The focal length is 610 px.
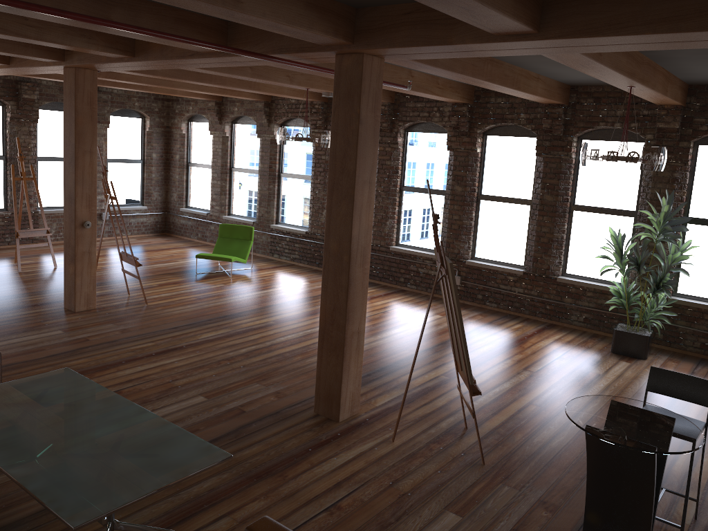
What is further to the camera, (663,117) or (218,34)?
(663,117)

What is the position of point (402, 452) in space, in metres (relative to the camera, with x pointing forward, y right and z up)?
(4.81, 0.38, -1.69)

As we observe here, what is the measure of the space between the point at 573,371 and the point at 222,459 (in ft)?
15.6

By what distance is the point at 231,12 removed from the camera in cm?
381

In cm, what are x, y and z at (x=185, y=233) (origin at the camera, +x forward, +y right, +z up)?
(1411, -388, 9)

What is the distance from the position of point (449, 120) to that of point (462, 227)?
1.70 metres

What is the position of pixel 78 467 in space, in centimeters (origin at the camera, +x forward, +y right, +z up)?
(326, -147, -123)

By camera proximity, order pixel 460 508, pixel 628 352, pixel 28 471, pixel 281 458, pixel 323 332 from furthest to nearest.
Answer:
1. pixel 628 352
2. pixel 323 332
3. pixel 281 458
4. pixel 460 508
5. pixel 28 471

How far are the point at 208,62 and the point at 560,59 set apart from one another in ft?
11.0

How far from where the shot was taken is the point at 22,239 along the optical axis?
39.2 feet

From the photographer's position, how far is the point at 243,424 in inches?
201

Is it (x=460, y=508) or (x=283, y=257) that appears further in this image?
(x=283, y=257)

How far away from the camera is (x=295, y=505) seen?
402cm

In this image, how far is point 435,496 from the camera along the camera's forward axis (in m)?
4.23

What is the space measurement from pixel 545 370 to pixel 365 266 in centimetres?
295

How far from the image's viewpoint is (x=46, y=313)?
306 inches

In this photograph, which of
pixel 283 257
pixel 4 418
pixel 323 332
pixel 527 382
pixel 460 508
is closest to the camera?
pixel 4 418

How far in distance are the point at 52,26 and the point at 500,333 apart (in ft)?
20.7

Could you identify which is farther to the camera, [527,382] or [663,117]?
[663,117]

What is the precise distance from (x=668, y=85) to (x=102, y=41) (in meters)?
6.05

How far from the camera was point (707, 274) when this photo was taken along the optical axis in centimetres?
782

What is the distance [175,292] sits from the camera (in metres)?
9.23

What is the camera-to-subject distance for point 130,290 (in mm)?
9209
